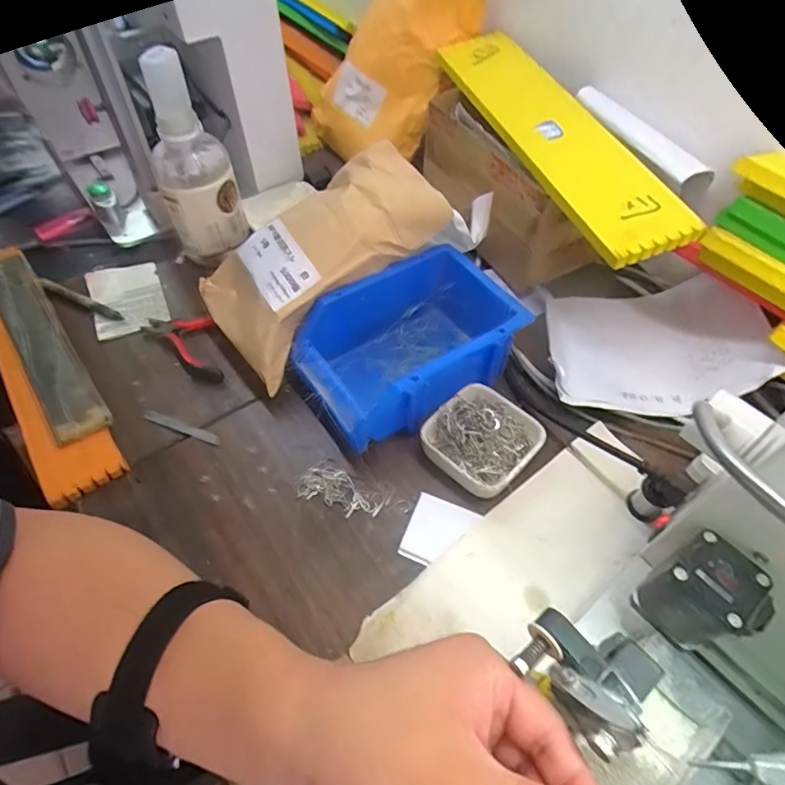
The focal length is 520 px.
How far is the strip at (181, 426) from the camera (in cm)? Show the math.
Opposite edges: (144, 413), (219, 442)
Real size ≈ 7.2 cm
Apparent size = √((219 - 144)² + (442 - 413)²) = 80 px
Depth = focal length × real size / apparent size = 520 × 7.2 / 80 = 46.8 cm
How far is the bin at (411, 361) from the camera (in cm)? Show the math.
Opposite edges: (320, 404), (505, 289)
Real size ≈ 19.8 cm
Apparent size = √((505 - 320)² + (404 - 289)²) = 218 px
Depth = focal length × real size / apparent size = 520 × 19.8 / 218 = 47.2 cm
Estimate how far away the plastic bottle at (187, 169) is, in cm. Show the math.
Opposite edges: (154, 45), (218, 263)
Real size ≈ 23.8 cm
Apparent size = √((218 - 154)² + (263 - 45)²) = 227 px
Depth = focal length × real size / apparent size = 520 × 23.8 / 227 = 54.5 cm
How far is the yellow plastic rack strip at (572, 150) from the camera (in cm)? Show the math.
Opposite edges: (456, 43), (665, 252)
Real size ≈ 27.6 cm
Apparent size = √((665 - 456)² + (252 - 43)²) = 296 px
Depth = focal length × real size / apparent size = 520 × 27.6 / 296 = 48.5 cm
